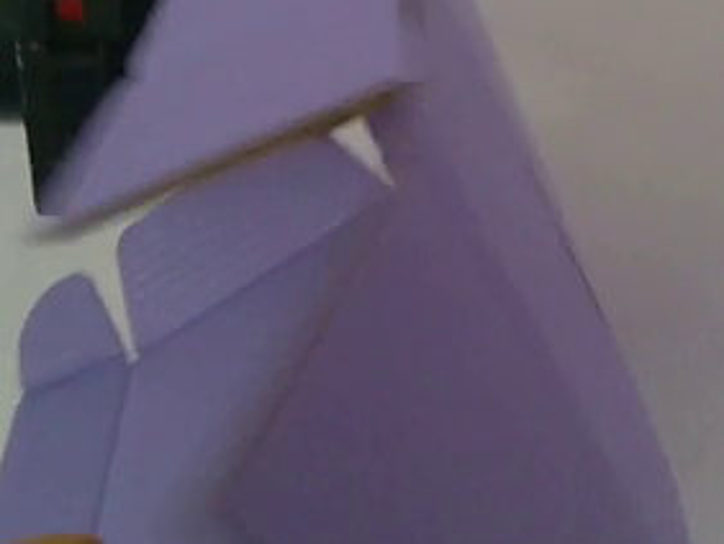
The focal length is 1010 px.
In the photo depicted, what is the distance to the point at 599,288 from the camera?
325mm

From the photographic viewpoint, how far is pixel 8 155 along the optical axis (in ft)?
1.934

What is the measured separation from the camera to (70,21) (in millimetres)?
213

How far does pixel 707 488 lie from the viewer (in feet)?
0.917

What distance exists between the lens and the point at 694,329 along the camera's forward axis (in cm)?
30.0

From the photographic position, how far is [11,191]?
22.55 inches

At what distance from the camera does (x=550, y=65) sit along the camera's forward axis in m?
0.376

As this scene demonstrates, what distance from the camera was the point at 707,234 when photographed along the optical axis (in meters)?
0.308
